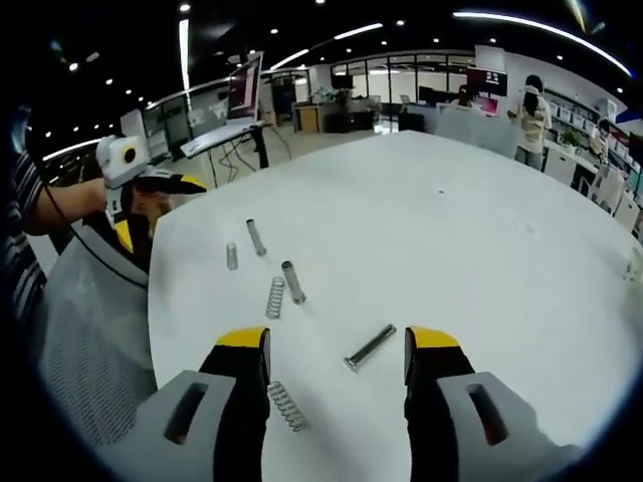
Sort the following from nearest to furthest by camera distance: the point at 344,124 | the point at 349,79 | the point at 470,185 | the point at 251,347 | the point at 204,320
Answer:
the point at 251,347 → the point at 204,320 → the point at 470,185 → the point at 349,79 → the point at 344,124

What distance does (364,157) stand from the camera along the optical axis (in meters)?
0.64

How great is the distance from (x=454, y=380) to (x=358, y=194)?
0.41 meters

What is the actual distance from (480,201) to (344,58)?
6.64m

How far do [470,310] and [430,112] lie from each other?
4366 millimetres

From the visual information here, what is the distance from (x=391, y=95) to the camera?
458.1 centimetres

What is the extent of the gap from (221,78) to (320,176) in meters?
6.13

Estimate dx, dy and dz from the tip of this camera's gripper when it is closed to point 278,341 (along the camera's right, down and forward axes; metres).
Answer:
(-0.057, 0.045, 0.071)

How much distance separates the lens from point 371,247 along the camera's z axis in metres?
0.30

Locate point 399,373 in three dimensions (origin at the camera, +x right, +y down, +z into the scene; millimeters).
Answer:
(63, 121, 156)

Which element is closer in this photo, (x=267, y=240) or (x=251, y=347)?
(x=251, y=347)

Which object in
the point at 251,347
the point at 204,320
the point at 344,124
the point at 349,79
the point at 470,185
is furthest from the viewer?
the point at 344,124

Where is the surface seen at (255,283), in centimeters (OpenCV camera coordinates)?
(-9.8, 6.0, 26.5)

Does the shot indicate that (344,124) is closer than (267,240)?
No

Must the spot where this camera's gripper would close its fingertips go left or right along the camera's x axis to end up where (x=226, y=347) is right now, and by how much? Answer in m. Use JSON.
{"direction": "left", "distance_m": 0.050}

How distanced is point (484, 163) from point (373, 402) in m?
0.79

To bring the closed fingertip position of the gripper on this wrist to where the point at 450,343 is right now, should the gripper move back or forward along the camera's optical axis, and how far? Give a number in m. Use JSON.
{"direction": "back", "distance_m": 0.050}

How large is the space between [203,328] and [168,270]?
0.579 feet

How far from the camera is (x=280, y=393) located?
151 millimetres

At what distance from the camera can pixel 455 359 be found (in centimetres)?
6.3

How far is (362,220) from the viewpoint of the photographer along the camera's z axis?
0.35m

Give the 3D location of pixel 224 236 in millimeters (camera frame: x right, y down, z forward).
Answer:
(-198, -3, 367)

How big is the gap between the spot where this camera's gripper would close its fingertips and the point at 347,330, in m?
0.08

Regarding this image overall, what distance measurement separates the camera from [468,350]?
0.15 m

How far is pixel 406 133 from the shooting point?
96.0 centimetres

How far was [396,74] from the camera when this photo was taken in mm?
4156

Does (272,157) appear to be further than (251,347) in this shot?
Yes
